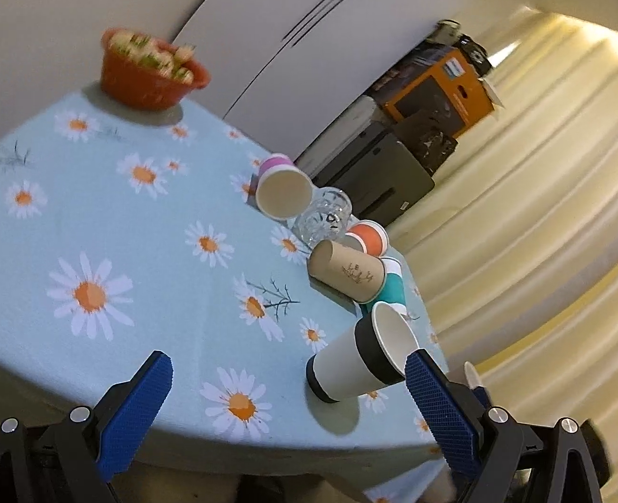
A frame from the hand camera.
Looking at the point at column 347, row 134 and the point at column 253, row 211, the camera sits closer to the point at column 253, row 211.
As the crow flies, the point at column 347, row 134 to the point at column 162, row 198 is 1409mm.
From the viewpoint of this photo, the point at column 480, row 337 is 880mm away.
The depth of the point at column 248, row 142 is 510mm.
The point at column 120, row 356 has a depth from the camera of 147mm.
